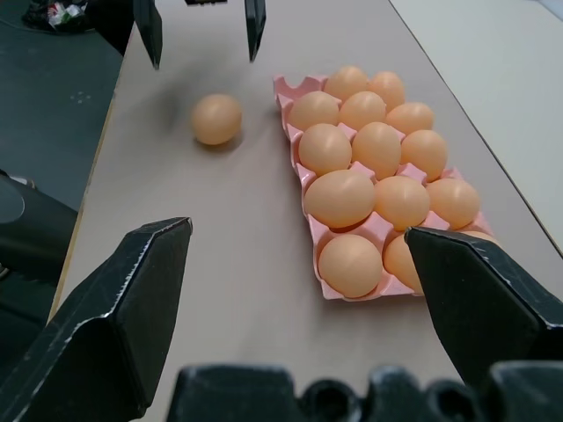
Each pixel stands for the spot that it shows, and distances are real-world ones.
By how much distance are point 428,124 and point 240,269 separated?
211 millimetres

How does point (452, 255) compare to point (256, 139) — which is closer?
point (452, 255)

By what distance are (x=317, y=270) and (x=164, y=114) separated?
0.203 metres

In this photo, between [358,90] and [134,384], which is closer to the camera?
[134,384]

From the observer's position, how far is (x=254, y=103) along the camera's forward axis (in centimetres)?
35.1

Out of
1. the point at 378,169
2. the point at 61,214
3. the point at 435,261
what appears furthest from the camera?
the point at 61,214

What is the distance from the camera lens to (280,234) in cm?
25.9

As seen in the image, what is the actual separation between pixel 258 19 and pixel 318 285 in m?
0.210

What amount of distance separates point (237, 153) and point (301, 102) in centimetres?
6.9

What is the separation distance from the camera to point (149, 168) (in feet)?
0.901

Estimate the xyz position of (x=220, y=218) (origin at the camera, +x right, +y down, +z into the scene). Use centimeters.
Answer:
(-4.2, 0.6, 25.7)

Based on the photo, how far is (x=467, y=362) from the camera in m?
0.074

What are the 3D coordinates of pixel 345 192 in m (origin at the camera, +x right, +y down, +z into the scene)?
(0.045, -0.012, 0.230)

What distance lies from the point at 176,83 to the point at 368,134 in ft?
0.659

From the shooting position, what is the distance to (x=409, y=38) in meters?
0.507

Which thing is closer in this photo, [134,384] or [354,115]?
[134,384]

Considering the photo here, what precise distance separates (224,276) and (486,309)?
0.587 feet

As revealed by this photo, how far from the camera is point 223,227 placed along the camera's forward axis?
0.253m

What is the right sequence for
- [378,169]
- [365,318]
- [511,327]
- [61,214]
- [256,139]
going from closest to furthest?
[511,327] < [365,318] < [378,169] < [256,139] < [61,214]

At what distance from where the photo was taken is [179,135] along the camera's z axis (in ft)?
0.993

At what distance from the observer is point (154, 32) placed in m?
0.269

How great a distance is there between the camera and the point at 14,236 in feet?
1.213

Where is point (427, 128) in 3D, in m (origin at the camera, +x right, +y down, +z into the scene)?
(0.133, -0.072, 0.308)
